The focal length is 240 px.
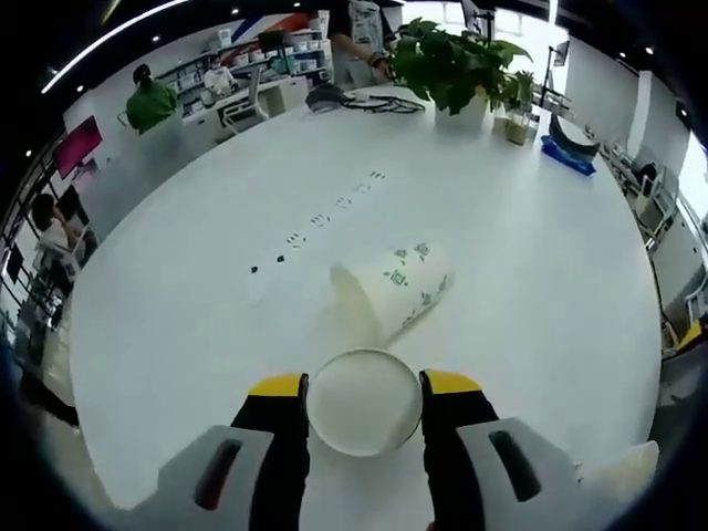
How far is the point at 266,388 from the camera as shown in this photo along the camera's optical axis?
0.084 m

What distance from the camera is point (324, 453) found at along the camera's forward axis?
0.136m

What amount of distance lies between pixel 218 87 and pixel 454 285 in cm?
393.6

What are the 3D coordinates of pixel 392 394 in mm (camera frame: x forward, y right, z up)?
(89, 14, -55)

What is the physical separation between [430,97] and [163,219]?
68.6 cm

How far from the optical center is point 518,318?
18.9 cm

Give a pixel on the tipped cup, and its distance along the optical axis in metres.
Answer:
(389, 297), 0.149 metres

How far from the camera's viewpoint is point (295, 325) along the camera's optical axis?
0.207 m

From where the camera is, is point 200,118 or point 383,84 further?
point 200,118

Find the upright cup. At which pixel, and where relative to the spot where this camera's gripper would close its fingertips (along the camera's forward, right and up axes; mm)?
(364,399), offset (-36, 5, -7)

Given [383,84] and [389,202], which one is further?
[383,84]

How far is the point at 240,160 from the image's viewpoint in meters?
0.463

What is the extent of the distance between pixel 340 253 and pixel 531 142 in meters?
0.668

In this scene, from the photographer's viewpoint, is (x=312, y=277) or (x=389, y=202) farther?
(x=389, y=202)

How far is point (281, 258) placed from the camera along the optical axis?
10.21 inches

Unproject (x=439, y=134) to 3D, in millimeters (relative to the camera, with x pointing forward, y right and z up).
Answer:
(464, 187, 306)

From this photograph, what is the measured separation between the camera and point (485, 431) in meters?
0.049

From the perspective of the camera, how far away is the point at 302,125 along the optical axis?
0.572 meters

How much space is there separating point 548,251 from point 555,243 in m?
0.029
